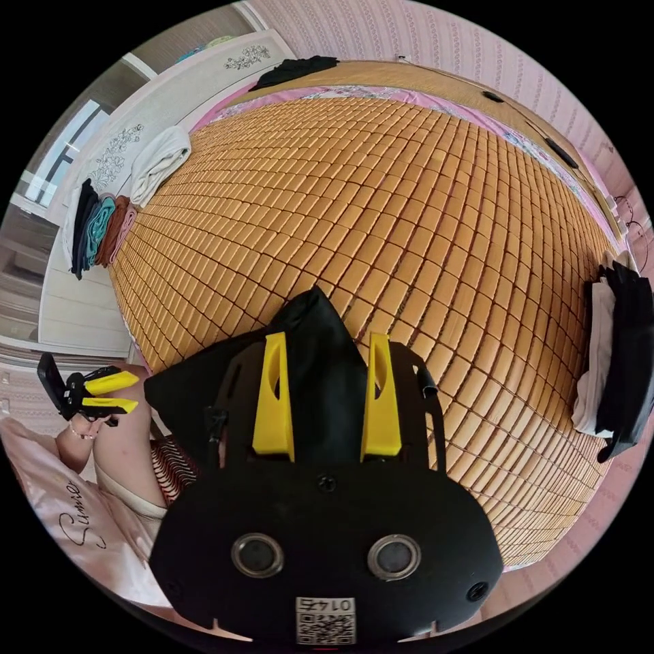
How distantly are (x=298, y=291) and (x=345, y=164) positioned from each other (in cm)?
23.6

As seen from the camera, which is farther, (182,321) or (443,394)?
(182,321)

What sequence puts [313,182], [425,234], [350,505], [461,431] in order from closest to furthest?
1. [350,505]
2. [461,431]
3. [425,234]
4. [313,182]

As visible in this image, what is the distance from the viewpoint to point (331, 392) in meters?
0.20

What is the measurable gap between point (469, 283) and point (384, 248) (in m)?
0.11

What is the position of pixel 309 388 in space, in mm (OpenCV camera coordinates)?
(-20, 58, 199)

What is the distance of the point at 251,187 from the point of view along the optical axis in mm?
276

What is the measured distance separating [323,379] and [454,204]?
0.936 feet

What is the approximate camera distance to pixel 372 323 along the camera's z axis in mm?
197

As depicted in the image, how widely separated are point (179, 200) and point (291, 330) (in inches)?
20.13

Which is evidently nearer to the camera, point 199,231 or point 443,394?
point 443,394

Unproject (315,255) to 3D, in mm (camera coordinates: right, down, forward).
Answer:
(-15, -97, 224)

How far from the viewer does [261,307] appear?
23.1 centimetres

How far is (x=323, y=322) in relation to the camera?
20.3 cm

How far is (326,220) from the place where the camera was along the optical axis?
23.0 centimetres

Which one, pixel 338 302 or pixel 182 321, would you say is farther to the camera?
pixel 182 321

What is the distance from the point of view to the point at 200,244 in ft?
0.92

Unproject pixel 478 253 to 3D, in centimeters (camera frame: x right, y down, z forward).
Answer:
(18.5, -9.9, 17.9)

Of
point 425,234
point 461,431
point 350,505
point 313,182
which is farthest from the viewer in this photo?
point 313,182

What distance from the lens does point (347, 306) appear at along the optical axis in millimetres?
206

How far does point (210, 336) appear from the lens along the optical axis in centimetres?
24.5

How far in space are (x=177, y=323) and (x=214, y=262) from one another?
4.75 inches

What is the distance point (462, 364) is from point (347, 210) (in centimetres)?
23.4
